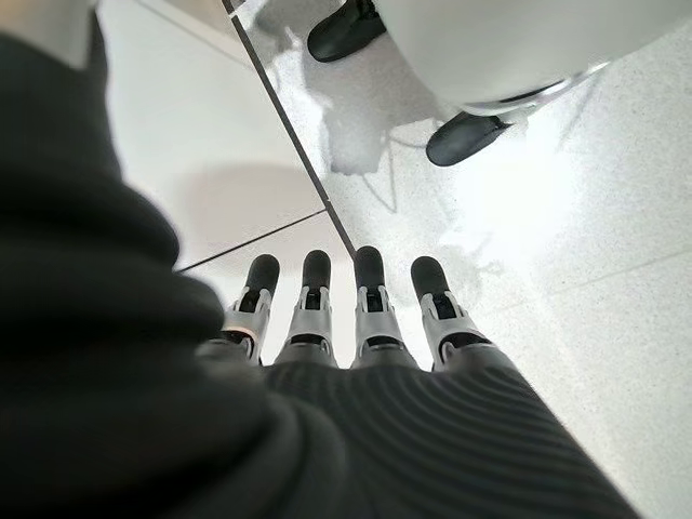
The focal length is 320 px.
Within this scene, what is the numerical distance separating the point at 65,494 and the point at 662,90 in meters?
0.694

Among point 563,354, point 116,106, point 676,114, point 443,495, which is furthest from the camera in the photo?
point 563,354

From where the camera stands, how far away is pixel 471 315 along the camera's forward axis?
614mm

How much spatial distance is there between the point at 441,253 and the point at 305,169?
0.975ft

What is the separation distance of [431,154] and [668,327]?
46.8 centimetres

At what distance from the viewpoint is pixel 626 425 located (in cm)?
55.3

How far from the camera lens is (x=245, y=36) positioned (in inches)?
23.68

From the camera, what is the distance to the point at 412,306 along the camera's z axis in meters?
0.653

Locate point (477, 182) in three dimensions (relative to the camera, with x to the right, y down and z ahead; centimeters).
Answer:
(27.2, -13.4, 54.9)

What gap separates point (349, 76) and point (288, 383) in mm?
628

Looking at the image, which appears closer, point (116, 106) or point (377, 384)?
point (377, 384)

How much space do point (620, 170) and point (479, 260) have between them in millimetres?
234

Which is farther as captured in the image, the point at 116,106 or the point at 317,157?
the point at 317,157

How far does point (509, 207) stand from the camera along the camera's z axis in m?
0.540

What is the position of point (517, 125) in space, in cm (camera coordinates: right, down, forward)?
(31.4, -21.2, 50.5)

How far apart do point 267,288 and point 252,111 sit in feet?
1.416

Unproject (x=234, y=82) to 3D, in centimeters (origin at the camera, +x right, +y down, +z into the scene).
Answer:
(-12.2, -25.9, 46.8)

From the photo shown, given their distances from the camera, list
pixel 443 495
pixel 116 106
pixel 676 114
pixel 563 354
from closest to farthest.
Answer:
1. pixel 443 495
2. pixel 116 106
3. pixel 676 114
4. pixel 563 354

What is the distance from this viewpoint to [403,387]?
64 millimetres

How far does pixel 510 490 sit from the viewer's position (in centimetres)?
4.7

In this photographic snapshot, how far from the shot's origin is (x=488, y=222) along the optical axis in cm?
55.9

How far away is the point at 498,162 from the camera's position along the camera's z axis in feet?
1.735
